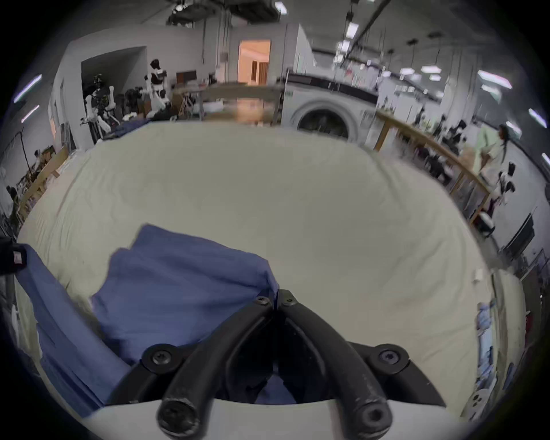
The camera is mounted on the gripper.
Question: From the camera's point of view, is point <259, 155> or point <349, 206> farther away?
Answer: Point <259, 155> is further.

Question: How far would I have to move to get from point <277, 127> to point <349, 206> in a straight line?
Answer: They're about 50.0 centimeters apart.

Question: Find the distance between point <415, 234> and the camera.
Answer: Its depth is about 25.5 centimeters.

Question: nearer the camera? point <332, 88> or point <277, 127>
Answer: Point <277, 127> sits closer.

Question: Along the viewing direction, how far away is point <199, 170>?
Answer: The depth is 32.7 centimeters.

